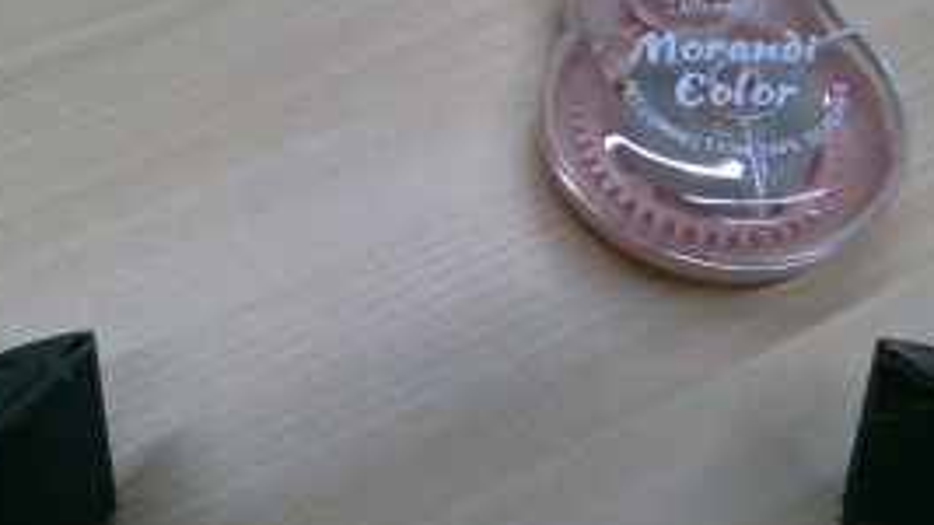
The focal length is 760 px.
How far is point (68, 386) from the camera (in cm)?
7.6
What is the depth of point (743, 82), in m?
0.10
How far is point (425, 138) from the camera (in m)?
0.12
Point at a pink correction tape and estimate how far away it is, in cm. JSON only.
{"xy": [725, 145], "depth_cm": 10.3}
